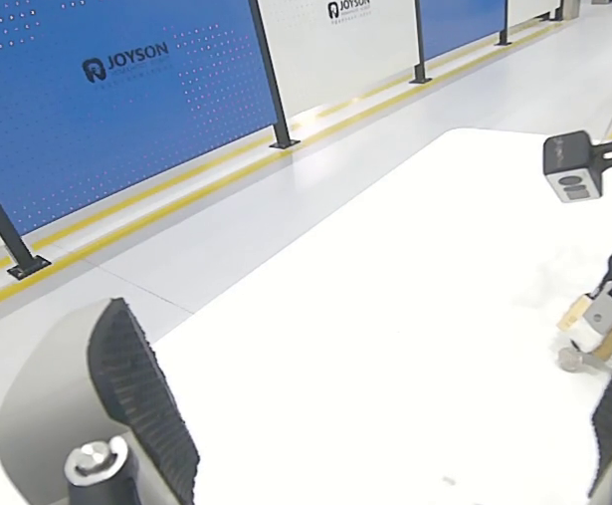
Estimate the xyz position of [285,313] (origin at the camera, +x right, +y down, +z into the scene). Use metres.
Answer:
(-0.020, 0.059, 0.474)

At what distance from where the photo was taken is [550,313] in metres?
0.391

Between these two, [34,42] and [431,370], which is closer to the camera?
[431,370]

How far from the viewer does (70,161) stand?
2158mm

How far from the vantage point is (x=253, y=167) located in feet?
8.814

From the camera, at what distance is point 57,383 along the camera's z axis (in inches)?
3.62

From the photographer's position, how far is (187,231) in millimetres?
2168

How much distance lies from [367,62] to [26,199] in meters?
2.158

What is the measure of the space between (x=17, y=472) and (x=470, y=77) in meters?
3.957

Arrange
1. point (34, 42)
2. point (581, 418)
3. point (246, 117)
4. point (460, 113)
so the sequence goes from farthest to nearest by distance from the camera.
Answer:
point (460, 113), point (246, 117), point (34, 42), point (581, 418)

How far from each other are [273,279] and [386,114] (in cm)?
279.8

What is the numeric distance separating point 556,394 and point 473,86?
11.455 ft

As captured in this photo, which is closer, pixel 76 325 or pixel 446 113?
pixel 76 325

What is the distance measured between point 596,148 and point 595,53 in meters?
4.238

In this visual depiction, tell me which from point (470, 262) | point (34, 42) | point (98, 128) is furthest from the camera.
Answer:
point (98, 128)

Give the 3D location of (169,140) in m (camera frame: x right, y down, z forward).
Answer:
(-0.627, -0.514, 2.440)

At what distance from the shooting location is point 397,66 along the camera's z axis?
3.449 m

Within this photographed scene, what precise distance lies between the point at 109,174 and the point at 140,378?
7.693 feet

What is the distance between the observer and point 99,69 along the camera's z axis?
85.13 inches

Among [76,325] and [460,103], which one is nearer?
[76,325]

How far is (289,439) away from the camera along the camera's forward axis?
33.8 cm

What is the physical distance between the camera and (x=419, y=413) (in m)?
0.330

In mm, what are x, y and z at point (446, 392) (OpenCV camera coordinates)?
(105, 105, 341)
